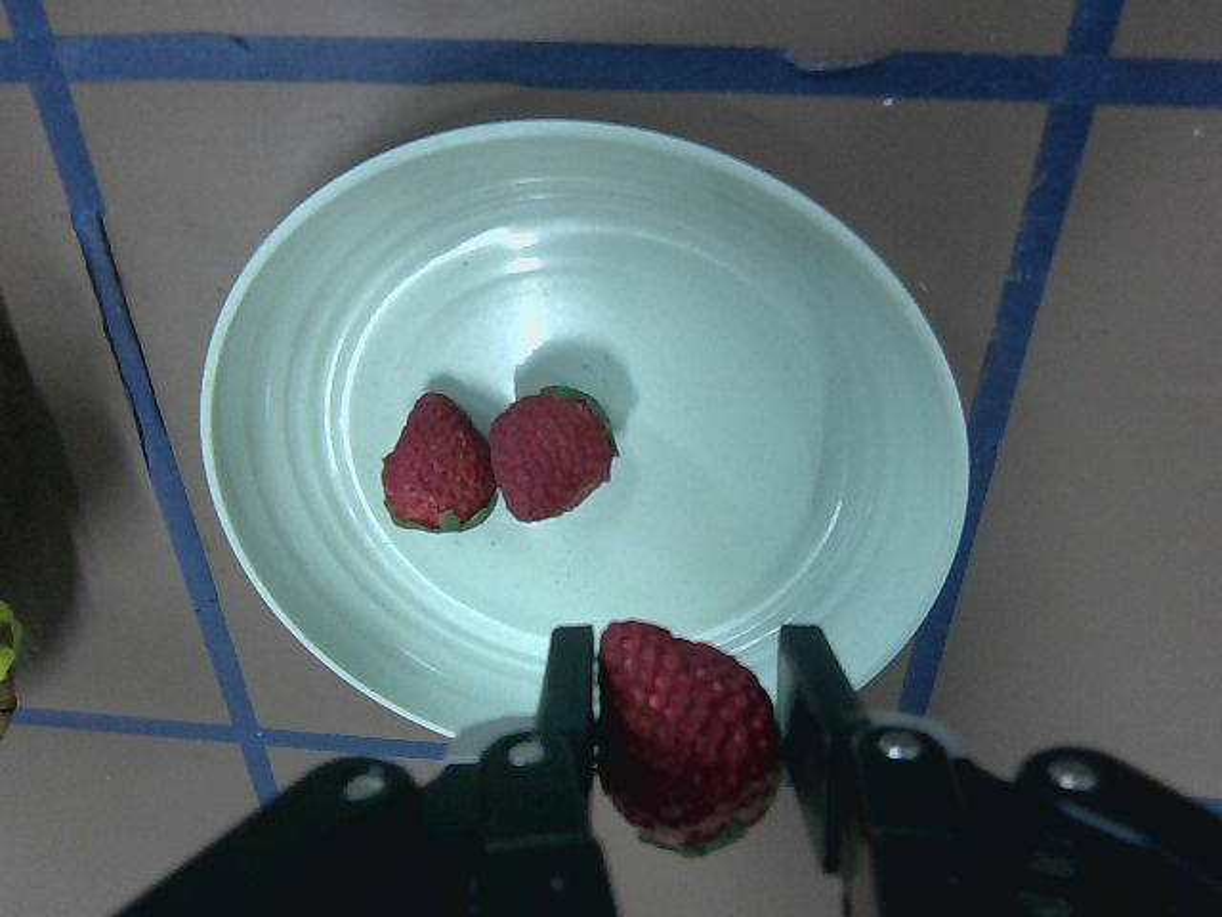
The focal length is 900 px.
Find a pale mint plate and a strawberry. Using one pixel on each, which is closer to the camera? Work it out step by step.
Pale mint plate: at (493, 262), depth ≈ 21.5 cm
Strawberry: at (690, 744), depth ≈ 12.9 cm
Compare the depths: 12.9 < 21.5
Answer: strawberry
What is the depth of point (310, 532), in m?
0.255
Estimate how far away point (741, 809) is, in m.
0.131
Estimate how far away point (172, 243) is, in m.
0.228
